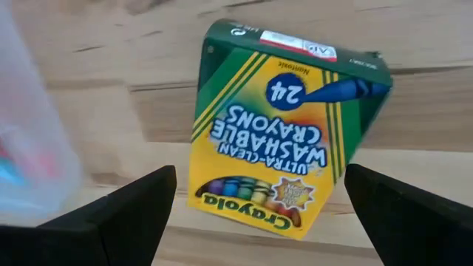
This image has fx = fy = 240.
Estimate the gripper-frame move that brings the fingertips to the yellow-green crayon box seen at (284, 133). [millimeters] Answer: 7mm right / 21mm up / 3mm back
